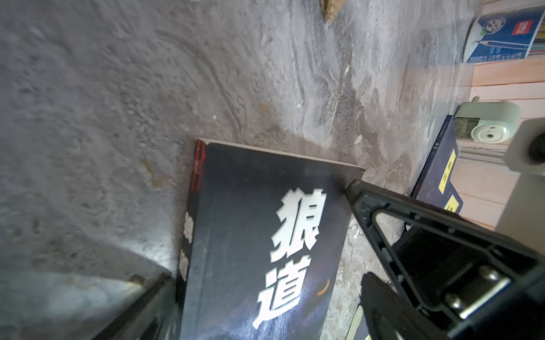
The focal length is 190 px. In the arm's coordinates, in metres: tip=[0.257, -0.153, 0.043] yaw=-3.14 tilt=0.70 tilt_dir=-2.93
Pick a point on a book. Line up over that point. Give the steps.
Book: pixel (267, 216)
Going straight down, the gripper lands at: (250, 263)
Offset right in the picture ~ 0.012 m
Offset up in the picture ~ 0.023 m
Picture right, in the arm's axes = (cos(yaw), sin(yaw)) = (cos(-3.14), sin(-3.14)) = (-1.000, -0.002)
Picture up, in the arm's axes = (-sin(yaw), cos(yaw)) = (0.002, -1.000)
Move = offset right * picture right + offset up * picture up = 0.012 * (-1.000, -0.002) + 0.023 * (0.002, -1.000) = (-0.012, -0.023) m
Goal = tip + move = (0.257, -0.153) + (-0.012, -0.023) = (0.245, -0.176) m
Length of the move = sqrt((-0.012)**2 + (-0.023)**2) = 0.026 m
Lined up before moving (within 0.02 m)? 0.026 >= 0.02, so no
